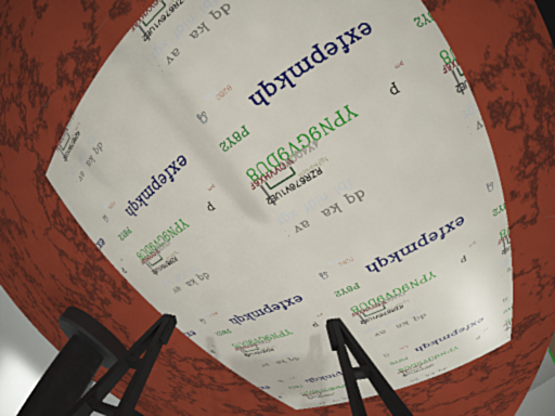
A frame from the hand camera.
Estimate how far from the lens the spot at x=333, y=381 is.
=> It's roughly 6.5 inches from the lens.
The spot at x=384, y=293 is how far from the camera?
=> Around 4.6 inches.
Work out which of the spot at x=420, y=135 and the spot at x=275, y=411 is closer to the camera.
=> The spot at x=420, y=135, it seems.
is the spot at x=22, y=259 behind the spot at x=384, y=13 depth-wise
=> Yep.
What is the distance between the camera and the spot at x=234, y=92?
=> 3.4 inches, roughly.
